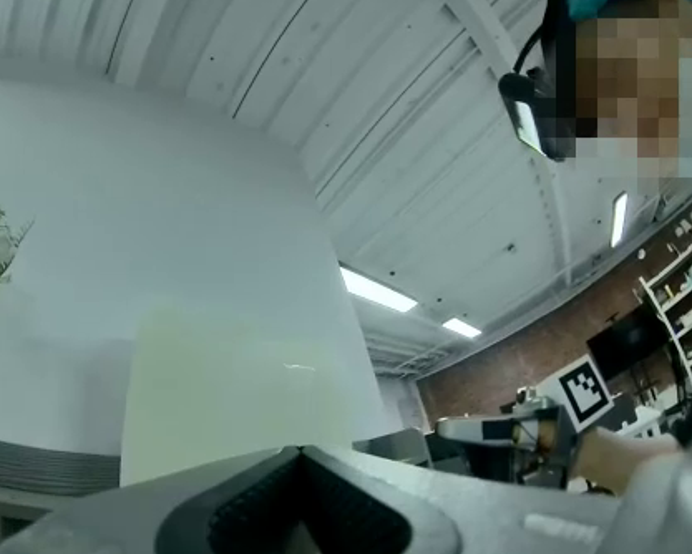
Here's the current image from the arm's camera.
camera proximity the surface at (x=264, y=304) vs the surface at (x=485, y=385): The surface at (x=264, y=304)
camera proximity the surface at (x=447, y=370) vs the surface at (x=194, y=491): The surface at (x=194, y=491)
camera proximity the surface at (x=485, y=259) vs the surface at (x=387, y=223): The surface at (x=387, y=223)
measured depth of the surface at (x=485, y=407): 4.23 meters
measured distance the surface at (x=447, y=370) to the surface at (x=485, y=385): 0.85 meters
dist the surface at (x=485, y=259) to the surface at (x=264, y=304): 3.14 meters
